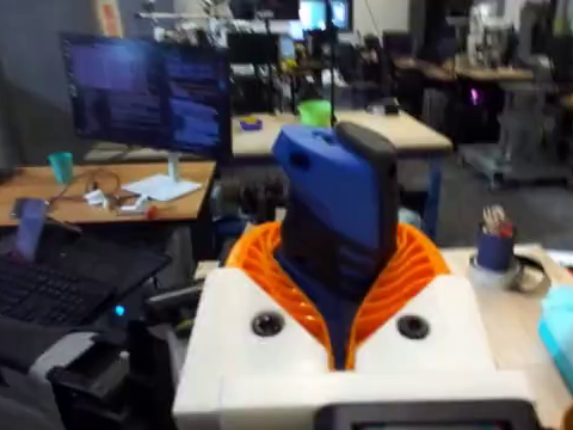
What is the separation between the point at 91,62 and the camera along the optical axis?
4.891 feet

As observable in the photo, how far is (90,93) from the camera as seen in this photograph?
1.53 metres

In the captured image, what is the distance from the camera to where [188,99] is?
145.5cm

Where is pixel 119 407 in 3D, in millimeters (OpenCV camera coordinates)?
(-133, 155, 366)

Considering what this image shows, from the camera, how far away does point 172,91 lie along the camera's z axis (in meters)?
1.46

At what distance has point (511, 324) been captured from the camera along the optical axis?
2.453ft

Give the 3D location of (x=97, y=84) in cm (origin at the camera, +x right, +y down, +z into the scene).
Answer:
(-62.7, -43.7, 151.2)

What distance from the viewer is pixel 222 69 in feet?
4.56

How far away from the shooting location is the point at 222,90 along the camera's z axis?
1.42 metres

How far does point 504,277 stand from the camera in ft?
2.77

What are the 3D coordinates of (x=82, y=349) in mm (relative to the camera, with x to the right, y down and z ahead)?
(-181, 120, 410)

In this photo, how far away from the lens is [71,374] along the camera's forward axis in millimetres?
383

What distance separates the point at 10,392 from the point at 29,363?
54 mm

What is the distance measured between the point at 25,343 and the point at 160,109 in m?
1.18
